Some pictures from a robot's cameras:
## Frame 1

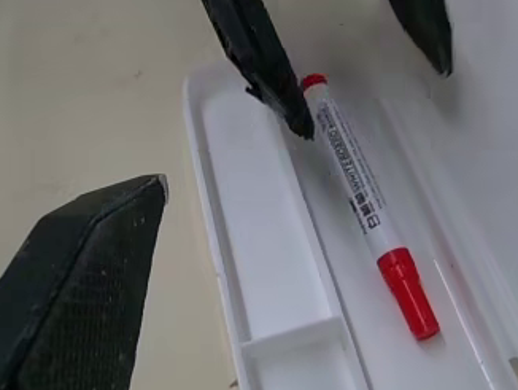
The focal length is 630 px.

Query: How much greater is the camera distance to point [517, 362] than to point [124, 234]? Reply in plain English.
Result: It's 13.6 cm deeper.
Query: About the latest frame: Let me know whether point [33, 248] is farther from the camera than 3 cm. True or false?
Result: True.
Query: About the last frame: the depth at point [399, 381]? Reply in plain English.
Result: It's about 22.4 cm away.
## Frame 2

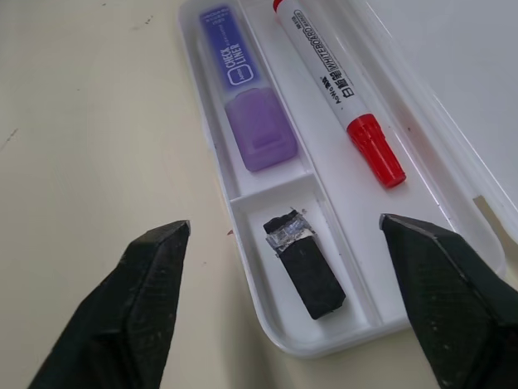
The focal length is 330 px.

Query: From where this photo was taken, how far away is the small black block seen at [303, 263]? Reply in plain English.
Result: 12.6 cm, roughly.
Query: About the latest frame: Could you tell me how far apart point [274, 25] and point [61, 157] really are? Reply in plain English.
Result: I'd say 14.5 cm.
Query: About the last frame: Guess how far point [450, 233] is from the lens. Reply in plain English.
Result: That's 7.9 cm.
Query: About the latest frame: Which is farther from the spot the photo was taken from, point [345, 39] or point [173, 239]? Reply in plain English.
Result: Point [345, 39] lies farther out.
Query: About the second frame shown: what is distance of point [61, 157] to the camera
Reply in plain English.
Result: Maybe 18.4 cm.
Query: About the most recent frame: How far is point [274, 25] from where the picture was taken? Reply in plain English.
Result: Somewhere near 18.9 cm.
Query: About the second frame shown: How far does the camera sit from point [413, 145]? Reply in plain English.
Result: It's roughly 14.5 cm from the lens.
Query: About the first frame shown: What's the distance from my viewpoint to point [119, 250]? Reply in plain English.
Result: 8.5 cm or so.
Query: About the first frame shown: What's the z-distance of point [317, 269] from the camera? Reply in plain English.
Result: Close to 24.8 cm.
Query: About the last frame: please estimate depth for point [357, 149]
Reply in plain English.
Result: Point [357, 149] sits about 15.0 cm away.
